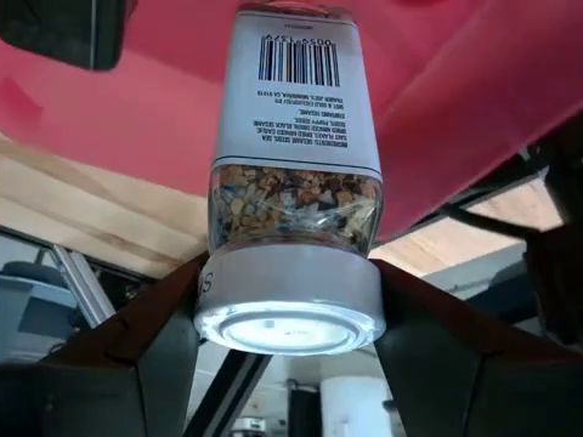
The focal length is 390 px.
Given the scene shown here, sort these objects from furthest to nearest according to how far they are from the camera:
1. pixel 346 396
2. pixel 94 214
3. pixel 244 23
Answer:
pixel 346 396 → pixel 94 214 → pixel 244 23

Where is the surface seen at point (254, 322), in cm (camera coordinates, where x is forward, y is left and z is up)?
(8.6, 0.8, -2.3)

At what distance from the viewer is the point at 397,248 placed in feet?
1.092

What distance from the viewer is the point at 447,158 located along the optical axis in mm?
190

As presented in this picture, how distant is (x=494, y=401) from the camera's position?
0.212 ft

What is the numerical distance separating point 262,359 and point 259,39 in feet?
0.665

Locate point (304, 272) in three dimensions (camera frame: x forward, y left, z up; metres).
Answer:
(0.083, -0.002, -0.011)

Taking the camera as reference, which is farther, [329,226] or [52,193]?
[52,193]

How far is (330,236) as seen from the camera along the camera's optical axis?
3.60 inches

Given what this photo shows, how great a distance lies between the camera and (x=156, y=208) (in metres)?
0.293

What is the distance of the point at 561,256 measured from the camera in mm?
154

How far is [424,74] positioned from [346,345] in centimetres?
15.3

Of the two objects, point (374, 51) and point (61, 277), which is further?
point (61, 277)

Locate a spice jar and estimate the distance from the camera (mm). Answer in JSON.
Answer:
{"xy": [289, 182], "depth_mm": 92}

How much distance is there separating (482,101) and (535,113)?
25 mm

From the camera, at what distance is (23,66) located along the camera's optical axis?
0.437 ft

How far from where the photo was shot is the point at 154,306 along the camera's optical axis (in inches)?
2.98
